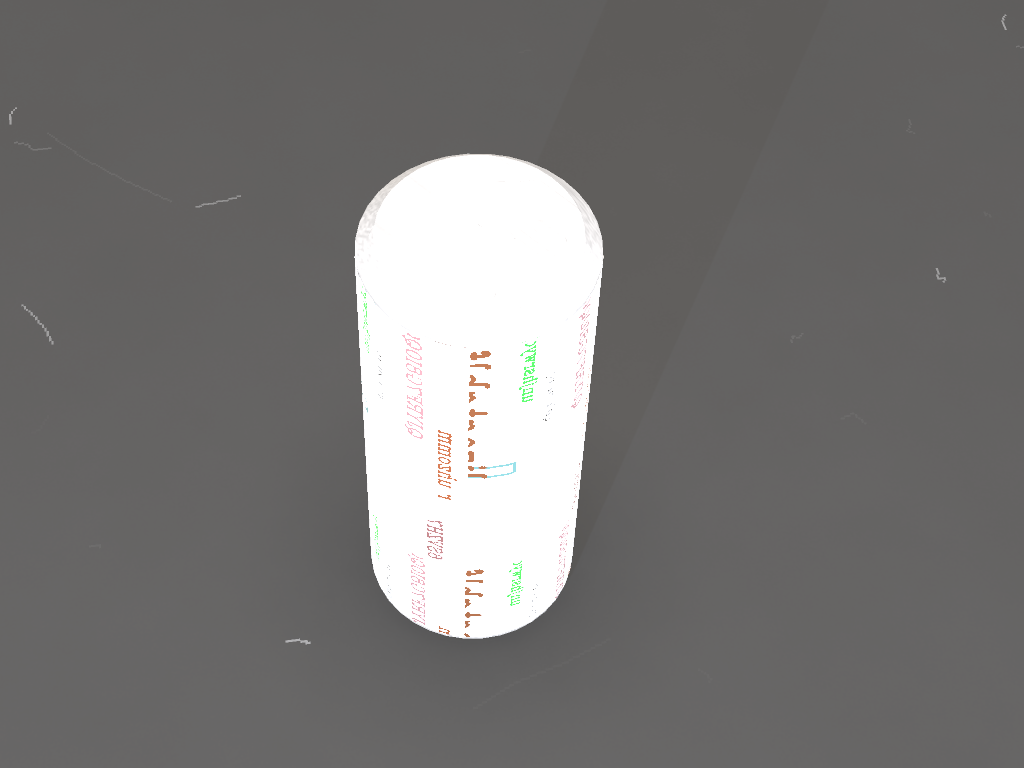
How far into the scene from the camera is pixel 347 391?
563mm

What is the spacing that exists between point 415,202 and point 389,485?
77 millimetres

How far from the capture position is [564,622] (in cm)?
52.2

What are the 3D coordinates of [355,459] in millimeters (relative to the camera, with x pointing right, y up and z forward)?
(-43, -21, 550)

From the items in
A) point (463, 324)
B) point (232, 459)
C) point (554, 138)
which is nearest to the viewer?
point (463, 324)

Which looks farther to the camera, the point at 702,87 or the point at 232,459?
the point at 702,87

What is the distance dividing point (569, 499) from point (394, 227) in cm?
9.5

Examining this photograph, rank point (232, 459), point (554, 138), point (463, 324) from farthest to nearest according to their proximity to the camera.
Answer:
point (554, 138) → point (232, 459) → point (463, 324)

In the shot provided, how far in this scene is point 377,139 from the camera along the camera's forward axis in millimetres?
619

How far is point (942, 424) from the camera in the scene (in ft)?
1.84

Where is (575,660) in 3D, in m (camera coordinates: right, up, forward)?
(0.016, -0.071, 0.515)

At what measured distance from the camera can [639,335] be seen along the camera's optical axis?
57.7 centimetres

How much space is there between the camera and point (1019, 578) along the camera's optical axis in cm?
53.4

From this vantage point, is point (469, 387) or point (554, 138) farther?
point (554, 138)

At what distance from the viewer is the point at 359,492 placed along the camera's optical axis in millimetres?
543

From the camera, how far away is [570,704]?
1.667 feet

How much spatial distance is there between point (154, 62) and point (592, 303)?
10.29 inches

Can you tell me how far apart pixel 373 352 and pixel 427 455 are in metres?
0.03

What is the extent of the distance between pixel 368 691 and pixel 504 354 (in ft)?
0.43

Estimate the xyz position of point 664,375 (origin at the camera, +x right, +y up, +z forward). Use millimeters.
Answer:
(43, 2, 569)

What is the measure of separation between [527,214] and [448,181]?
1.9cm

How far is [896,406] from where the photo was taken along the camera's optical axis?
565mm
